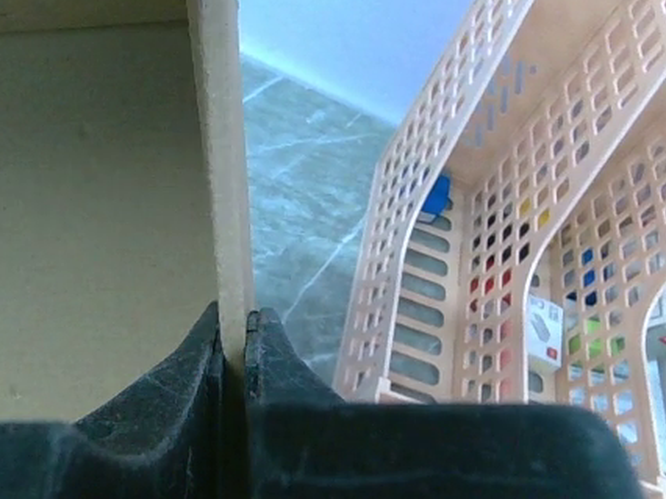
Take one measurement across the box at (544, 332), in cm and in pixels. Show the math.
Physical span: about 5.8 cm
Edges: (544, 299), (544, 376)
Span in the image = 376 - 299 = 77 px
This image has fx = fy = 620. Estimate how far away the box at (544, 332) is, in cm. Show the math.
Depth = focal length * physical span / span in the image = 620 * 5.8 / 77 = 46.7 cm
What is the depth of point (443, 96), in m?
0.406
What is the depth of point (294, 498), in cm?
3.1
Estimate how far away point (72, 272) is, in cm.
18.9
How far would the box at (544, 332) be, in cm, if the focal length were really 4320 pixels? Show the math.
Depth = focal length * physical span / span in the image = 4320 * 5.8 / 77 = 325.4 cm
